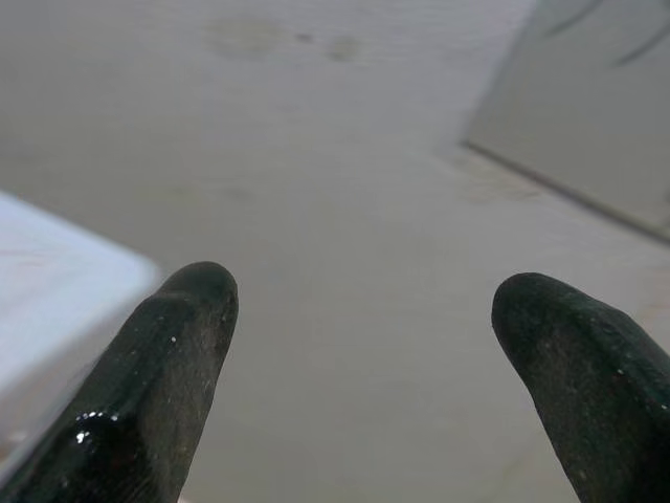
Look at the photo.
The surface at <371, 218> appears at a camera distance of 486mm.
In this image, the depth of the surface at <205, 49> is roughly 437mm.
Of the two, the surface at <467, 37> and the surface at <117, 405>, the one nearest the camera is the surface at <117, 405>.
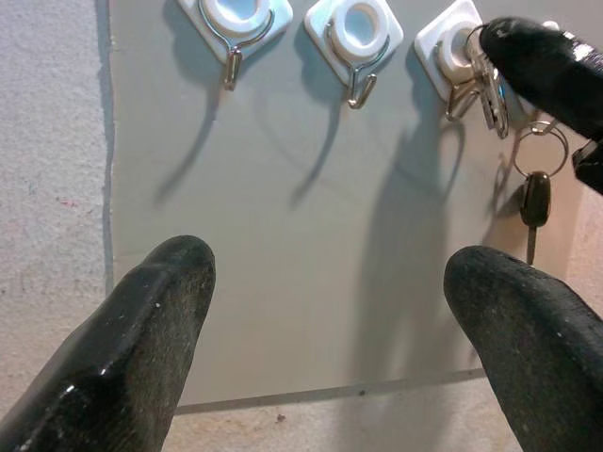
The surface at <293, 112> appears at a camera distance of 196mm.
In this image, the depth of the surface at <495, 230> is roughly 253mm.
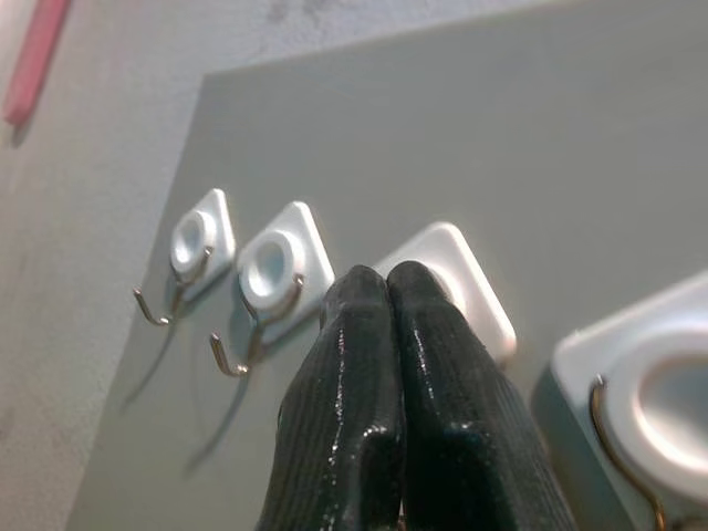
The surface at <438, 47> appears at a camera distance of 143mm.
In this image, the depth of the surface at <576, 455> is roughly 93mm.
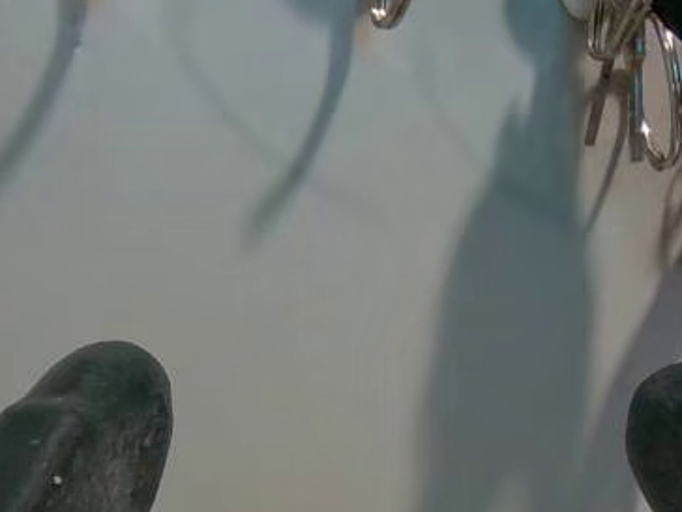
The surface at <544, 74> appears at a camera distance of 216mm.
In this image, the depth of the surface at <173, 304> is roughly 186mm.
